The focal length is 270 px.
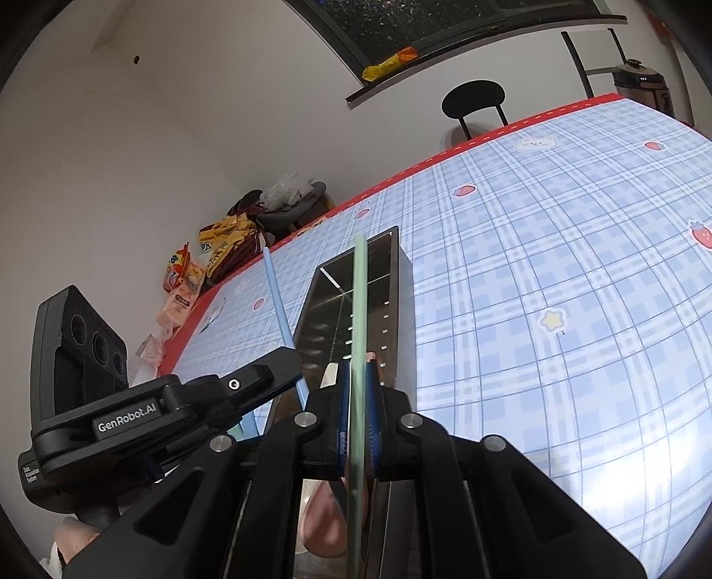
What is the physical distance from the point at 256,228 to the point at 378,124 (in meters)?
0.67

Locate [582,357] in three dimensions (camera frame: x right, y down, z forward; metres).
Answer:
(0.122, 0.033, 0.106)

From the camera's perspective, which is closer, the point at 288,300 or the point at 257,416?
the point at 257,416

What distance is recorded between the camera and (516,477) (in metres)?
0.05

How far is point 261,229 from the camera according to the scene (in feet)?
3.41

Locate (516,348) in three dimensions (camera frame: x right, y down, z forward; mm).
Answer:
(95, 31, 139)

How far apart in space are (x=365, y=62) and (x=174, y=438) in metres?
1.31

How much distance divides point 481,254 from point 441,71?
1.05 metres

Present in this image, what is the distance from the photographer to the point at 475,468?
0.06 m

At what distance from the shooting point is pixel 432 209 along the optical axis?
0.30 metres

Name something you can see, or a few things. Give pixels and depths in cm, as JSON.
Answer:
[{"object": "tray", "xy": [402, 311], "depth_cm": 17.5}, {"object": "green chopstick", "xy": [359, 303], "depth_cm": 12.7}]

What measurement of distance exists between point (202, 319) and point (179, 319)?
0.796ft

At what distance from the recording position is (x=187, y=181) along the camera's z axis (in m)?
1.05

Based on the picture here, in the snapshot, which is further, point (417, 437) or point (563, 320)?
point (563, 320)

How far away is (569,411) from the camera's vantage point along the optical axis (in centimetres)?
9.5

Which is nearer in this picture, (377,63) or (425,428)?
(425,428)

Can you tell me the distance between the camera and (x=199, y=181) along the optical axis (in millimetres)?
1113

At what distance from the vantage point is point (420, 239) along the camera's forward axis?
0.910 ft
